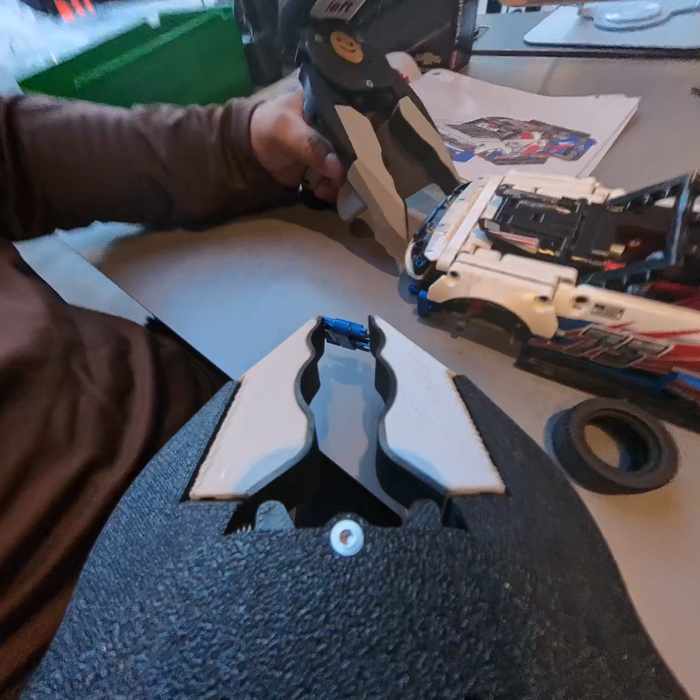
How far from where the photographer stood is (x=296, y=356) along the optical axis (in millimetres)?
105

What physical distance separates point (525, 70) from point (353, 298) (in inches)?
16.93

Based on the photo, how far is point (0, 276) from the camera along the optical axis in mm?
238

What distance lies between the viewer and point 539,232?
17.0 cm

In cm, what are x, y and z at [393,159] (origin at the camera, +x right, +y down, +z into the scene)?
(3.8, -16.7, 25.7)

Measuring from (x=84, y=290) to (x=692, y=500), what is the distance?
1.80 m

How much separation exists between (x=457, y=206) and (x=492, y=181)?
0.113 ft

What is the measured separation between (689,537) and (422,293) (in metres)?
0.17

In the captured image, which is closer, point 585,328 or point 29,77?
point 585,328

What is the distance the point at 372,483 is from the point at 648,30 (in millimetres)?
649

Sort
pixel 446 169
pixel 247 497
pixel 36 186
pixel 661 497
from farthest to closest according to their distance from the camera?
pixel 36 186
pixel 446 169
pixel 661 497
pixel 247 497

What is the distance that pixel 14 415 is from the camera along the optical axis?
17.8 cm

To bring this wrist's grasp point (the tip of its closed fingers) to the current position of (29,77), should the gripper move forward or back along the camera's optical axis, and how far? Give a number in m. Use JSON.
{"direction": "forward", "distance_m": 0.290}

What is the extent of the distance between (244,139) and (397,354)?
26.7 centimetres

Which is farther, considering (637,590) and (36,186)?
(36,186)

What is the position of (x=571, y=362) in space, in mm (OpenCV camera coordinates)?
(133, 7, 177)

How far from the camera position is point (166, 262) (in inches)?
12.09

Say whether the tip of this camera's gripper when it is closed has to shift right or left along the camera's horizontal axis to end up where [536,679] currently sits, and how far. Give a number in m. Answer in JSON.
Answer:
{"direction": "right", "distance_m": 0.024}

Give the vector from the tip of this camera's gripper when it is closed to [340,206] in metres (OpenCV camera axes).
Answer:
(-0.007, -0.104, 0.089)

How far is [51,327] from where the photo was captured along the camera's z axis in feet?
0.72

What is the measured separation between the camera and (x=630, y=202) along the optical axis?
6.62 inches

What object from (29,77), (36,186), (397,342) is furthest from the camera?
(29,77)

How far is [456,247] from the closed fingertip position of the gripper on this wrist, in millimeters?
89

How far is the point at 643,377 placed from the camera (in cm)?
16.2

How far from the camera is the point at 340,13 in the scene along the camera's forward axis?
0.20m

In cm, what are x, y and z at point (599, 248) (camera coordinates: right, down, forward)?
(13.4, -5.5, 15.8)

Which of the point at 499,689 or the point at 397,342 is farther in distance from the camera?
the point at 397,342
